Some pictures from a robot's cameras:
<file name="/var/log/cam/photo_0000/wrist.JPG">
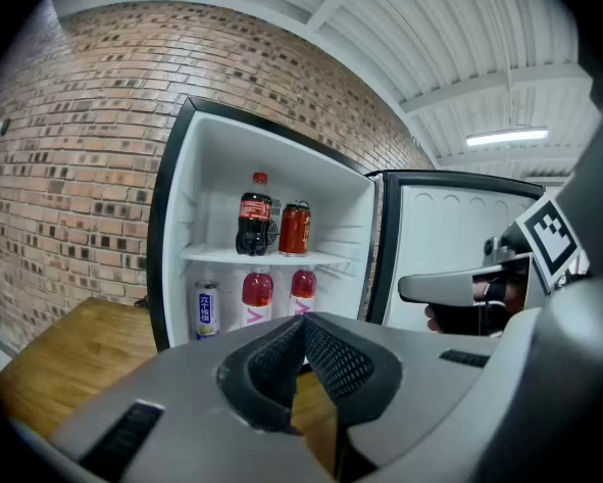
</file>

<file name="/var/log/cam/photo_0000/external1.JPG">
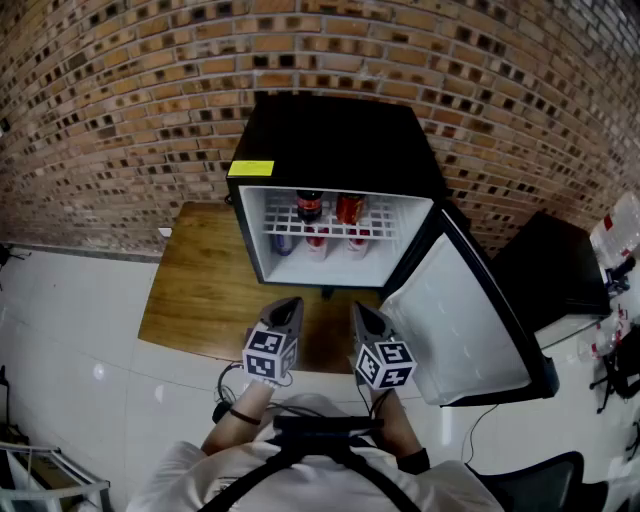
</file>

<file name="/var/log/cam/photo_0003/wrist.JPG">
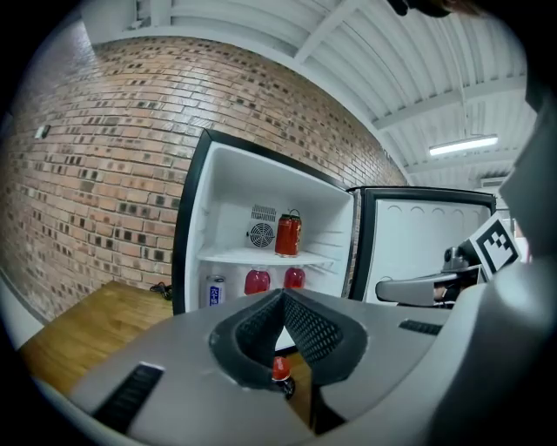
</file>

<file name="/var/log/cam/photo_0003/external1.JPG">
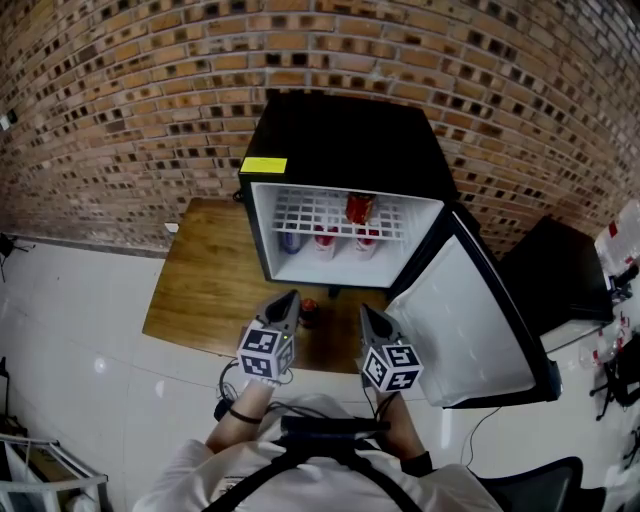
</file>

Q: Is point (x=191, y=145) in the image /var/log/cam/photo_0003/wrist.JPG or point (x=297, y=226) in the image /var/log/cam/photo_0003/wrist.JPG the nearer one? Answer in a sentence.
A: It's point (x=297, y=226) in the image /var/log/cam/photo_0003/wrist.JPG.
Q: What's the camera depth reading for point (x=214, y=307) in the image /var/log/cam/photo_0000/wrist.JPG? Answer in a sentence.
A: It's 10.3 inches away.
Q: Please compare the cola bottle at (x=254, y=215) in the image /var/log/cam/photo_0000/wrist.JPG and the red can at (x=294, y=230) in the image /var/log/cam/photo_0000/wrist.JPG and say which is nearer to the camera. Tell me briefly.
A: Should be the cola bottle.
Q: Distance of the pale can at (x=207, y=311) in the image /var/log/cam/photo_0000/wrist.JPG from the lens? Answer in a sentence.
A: I'd say 9.9 inches.
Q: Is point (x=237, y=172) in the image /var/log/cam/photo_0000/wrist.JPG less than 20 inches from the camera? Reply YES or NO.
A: YES
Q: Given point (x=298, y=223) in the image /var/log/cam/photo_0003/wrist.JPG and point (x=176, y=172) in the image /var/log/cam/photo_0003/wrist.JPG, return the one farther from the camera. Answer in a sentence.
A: Point (x=176, y=172) in the image /var/log/cam/photo_0003/wrist.JPG is deeper.
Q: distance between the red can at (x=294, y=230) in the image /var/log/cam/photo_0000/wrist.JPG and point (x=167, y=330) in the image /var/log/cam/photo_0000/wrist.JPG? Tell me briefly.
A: About 10.9 inches.
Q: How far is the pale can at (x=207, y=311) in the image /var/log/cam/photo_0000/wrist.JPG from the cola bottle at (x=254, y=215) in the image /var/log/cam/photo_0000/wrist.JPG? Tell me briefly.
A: Somewhere around 8.0 inches.
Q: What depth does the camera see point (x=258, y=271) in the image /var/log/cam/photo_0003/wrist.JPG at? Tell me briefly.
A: Roughly 12.2 inches from the viewpoint.
